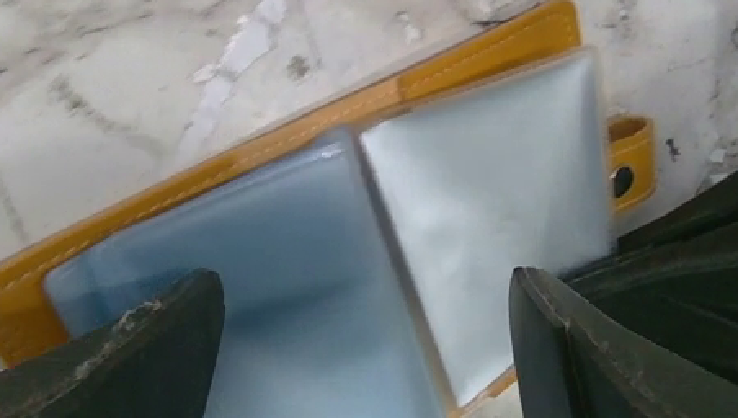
Q1. Which has more distance from the camera: the point at (304, 165) or the point at (90, 345)?
A1. the point at (304, 165)

Q2. Which has more distance from the camera: the point at (314, 384) or the point at (191, 41)?
A2. the point at (314, 384)

Q3. Checking: how far is the point at (314, 144) from my camera right now? A rough figure will do.
A3. 16 cm

Q4. How far does the camera sit from the point at (301, 312)? A rough figure will do.
A4. 17 cm

Q5. What distance separates the point at (270, 319) from the camera? A rough figure will do.
A5. 16 cm

